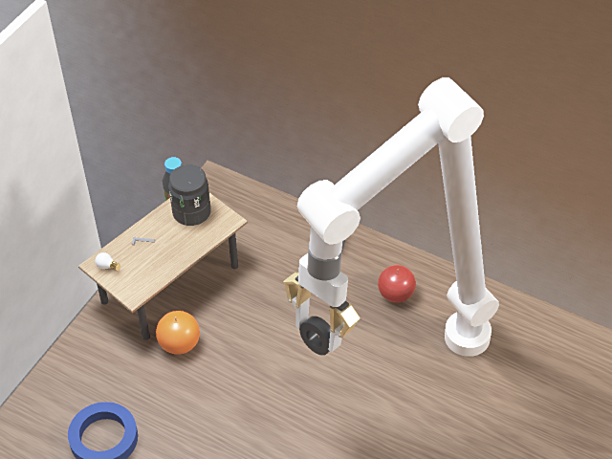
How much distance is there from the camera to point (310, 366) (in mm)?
2175

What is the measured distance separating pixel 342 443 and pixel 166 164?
61.0cm

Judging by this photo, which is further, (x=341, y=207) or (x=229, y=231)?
(x=229, y=231)

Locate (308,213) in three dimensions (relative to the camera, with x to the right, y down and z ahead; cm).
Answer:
(0.3, -2.2, 170.8)

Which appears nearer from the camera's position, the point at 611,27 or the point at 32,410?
the point at 32,410

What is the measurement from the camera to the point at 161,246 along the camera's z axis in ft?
7.214

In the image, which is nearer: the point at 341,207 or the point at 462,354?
the point at 341,207

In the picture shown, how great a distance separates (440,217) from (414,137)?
5.067 feet

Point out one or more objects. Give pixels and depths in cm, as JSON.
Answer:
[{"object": "bulb", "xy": [106, 262], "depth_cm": 214.8}]

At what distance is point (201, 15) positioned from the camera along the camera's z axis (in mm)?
3729

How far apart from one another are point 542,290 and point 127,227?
106.6cm

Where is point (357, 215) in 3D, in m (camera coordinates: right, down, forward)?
(0.070, -0.019, 1.705)

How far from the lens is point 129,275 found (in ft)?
7.077

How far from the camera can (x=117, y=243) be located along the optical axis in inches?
86.78

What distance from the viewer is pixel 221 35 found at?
367.0 centimetres

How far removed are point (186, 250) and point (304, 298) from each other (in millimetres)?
389

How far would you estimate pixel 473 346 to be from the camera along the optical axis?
85.01 inches

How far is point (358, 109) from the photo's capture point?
3.466 meters
